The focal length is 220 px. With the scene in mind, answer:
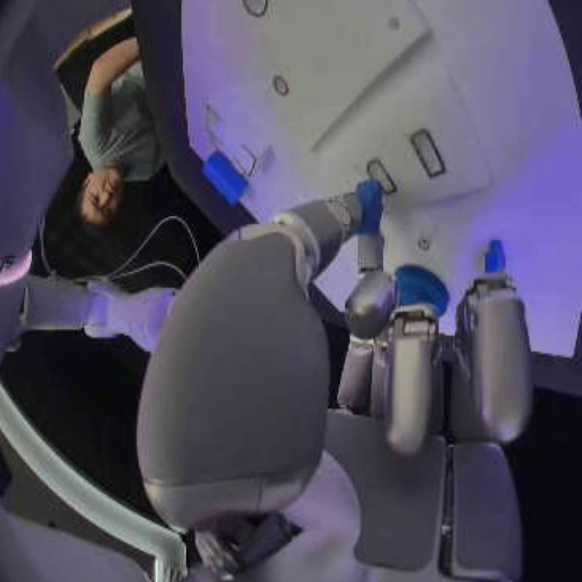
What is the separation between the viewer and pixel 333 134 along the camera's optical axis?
5.25 inches

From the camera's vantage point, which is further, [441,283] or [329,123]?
[441,283]

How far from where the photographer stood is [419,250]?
15.6cm

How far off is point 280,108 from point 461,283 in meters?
0.185

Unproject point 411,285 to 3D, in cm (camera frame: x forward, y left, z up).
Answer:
(17.4, -10.8, 0.4)

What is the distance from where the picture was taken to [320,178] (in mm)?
175

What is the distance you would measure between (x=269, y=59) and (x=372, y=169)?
0.092m

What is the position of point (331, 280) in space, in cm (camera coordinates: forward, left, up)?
(33.9, -6.5, 1.4)

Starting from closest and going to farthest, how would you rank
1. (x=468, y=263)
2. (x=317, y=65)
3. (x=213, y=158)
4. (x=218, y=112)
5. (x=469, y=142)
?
(x=469, y=142), (x=317, y=65), (x=468, y=263), (x=218, y=112), (x=213, y=158)

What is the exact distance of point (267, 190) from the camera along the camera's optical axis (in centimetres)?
25.8

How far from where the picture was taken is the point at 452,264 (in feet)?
0.453

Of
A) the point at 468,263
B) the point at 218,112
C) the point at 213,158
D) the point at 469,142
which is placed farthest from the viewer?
the point at 213,158

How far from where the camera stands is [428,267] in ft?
0.530

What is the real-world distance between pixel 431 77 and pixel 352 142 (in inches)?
2.51

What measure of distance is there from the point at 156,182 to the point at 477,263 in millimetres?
1293

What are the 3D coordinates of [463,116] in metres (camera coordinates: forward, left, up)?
(0.064, -0.076, 0.066)

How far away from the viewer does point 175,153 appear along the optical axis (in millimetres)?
435

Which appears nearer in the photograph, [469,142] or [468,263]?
[469,142]

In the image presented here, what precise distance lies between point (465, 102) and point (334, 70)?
0.068 meters

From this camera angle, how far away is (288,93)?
12.3cm

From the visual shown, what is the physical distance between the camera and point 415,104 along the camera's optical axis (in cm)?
7.7

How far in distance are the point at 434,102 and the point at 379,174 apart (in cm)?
5.6

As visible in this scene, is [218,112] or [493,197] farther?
[218,112]
